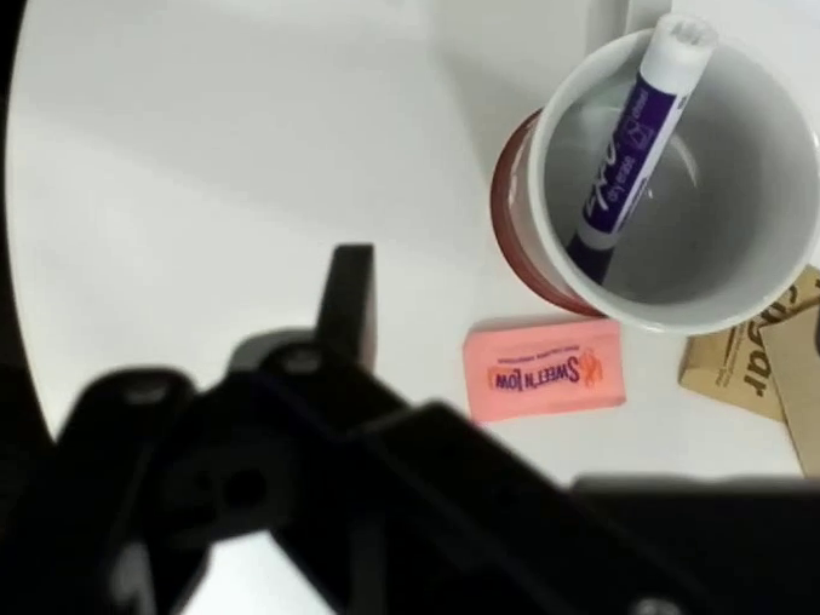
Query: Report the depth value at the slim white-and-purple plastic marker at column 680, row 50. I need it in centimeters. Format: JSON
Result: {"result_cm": 25.6}
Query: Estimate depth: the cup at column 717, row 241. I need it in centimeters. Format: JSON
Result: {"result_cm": 32.3}
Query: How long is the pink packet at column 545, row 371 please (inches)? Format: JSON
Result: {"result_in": 2.4}
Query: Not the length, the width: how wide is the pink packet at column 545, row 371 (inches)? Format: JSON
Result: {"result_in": 1.3}
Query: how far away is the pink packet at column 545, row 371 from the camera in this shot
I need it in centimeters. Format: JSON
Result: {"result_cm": 34.9}
